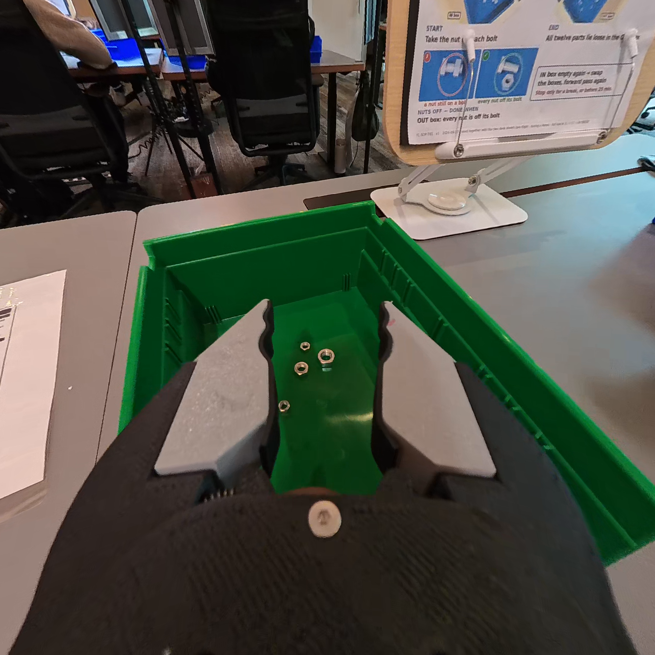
Checking: how far is pixel column 355, row 295 from pixel column 350, row 5, in cm? Leave out the unit.
695.5
Looking at this photo, what's the depth of pixel column 597, row 591, in cm? Leave out the unit.
4.5
Does pixel column 528, row 380 lie beyond 10 centimetres of the camera?
Yes
how far apart pixel column 164, row 6 and pixel column 348, row 337
(Unit: cm) Leave out the unit.
158.6
How far away from the viewer does pixel column 355, row 295 sit, in cm? Leave out the unit.
32.9
Distance of pixel column 164, row 6 from the lens, in cm? Leave out the unit.
104.9
